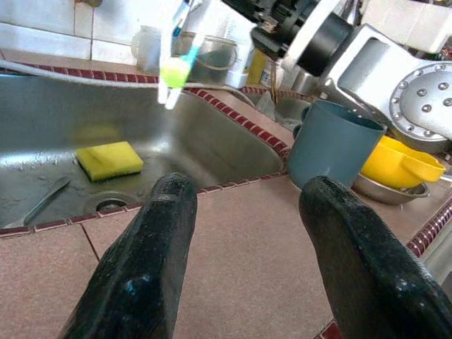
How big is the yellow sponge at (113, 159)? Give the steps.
Real size ≈ 9.6 cm
Edges: (82, 165), (137, 155)
Size in pixels = √((137 − 82)² + (165 − 155)²) = 56 px
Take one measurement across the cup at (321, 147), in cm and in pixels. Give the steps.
Real size ≈ 7.9 cm
Edges: (296, 136), (361, 166)
Size in pixels = √((361 − 296)² + (166 − 136)²) = 72 px
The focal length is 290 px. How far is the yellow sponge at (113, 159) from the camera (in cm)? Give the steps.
Depth = focal length × real size ÷ size in pixels = 290 × 9.6 ÷ 56 = 49.7 cm
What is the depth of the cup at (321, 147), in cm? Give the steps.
Depth = focal length × real size ÷ size in pixels = 290 × 7.9 ÷ 72 = 31.8 cm
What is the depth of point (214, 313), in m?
0.167
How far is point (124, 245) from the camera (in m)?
0.065
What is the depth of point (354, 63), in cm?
21.4
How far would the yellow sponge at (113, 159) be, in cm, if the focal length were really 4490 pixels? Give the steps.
Depth = focal length × real size ÷ size in pixels = 4490 × 9.6 ÷ 56 = 769.7 cm
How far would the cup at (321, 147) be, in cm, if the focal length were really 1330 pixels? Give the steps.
Depth = focal length × real size ÷ size in pixels = 1330 × 7.9 ÷ 72 = 145.9 cm
